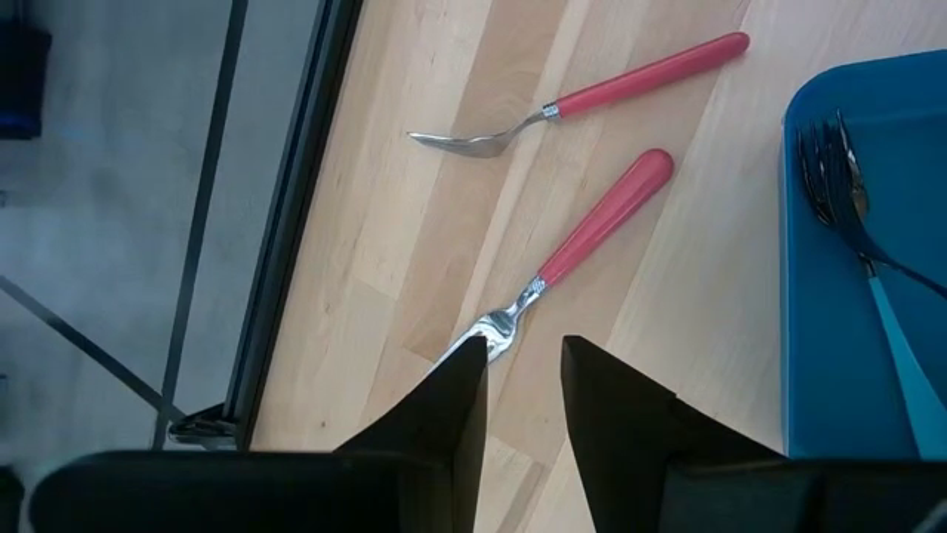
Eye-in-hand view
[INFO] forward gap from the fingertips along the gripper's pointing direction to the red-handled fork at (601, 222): 17 cm
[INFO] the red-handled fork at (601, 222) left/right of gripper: right
